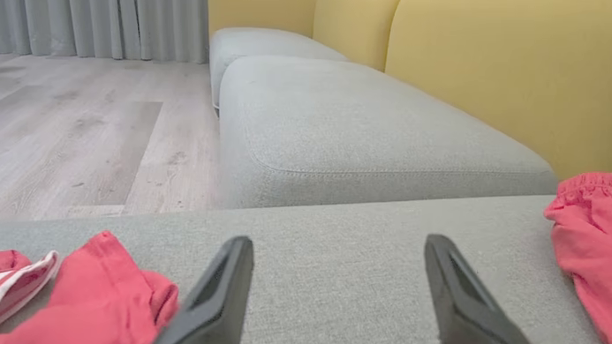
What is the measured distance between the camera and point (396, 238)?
356 mm

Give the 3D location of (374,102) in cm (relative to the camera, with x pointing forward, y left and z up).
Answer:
(91.2, -14.3, 14.3)

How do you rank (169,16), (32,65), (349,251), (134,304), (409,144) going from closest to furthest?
1. (134,304)
2. (349,251)
3. (409,144)
4. (32,65)
5. (169,16)

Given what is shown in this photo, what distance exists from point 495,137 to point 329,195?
1.295ft

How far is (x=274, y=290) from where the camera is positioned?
0.275 m

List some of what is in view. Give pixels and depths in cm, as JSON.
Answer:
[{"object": "yellow backrest", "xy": [592, 63], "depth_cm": 73.3}]

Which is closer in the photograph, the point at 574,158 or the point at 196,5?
the point at 574,158

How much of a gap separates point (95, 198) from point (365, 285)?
110.2 cm

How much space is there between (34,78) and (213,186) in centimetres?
177.1

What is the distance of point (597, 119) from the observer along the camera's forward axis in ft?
2.340

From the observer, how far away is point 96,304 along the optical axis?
220 millimetres

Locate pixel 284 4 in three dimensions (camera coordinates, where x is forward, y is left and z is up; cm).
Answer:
(265.4, 11.9, 97.9)

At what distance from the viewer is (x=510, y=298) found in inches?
10.94

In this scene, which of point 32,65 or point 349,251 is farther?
point 32,65

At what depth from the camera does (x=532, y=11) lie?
89.4 cm

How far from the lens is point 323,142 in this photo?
682 mm

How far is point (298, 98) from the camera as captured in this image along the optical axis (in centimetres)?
90.1

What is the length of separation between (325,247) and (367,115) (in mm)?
509
